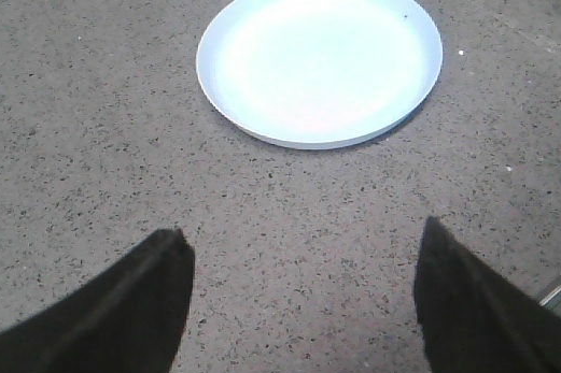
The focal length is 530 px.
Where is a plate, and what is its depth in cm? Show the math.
Position in the image: (319, 59)
Edges: (196, 62), (442, 62)
Size in pixels = 442 - 196 = 246 px
Actual size ≈ 18.3 cm
Depth = focal length × actual size / size in pixels = 530 × 18.3 / 246 = 39.4 cm
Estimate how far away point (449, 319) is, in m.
0.10
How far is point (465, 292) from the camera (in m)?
0.10
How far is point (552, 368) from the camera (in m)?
0.07
